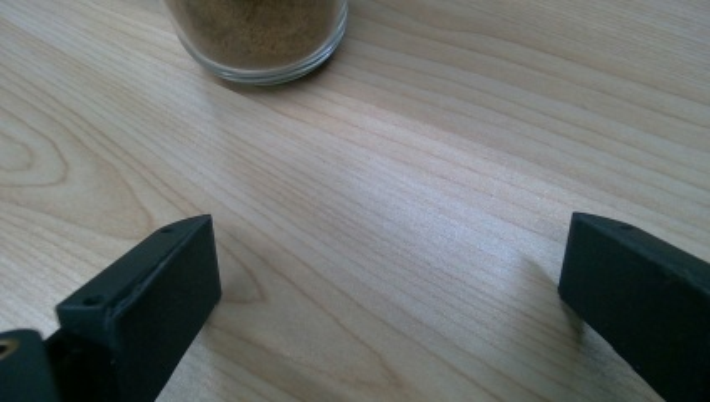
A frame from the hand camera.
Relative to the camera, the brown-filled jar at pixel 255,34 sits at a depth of 3.3 inches.
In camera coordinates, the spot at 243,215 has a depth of 3.3 inches.
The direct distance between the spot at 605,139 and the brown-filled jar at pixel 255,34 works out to 3.6 inches.
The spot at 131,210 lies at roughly 3.3 inches from the camera.
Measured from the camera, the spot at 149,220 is 3.3 inches away.
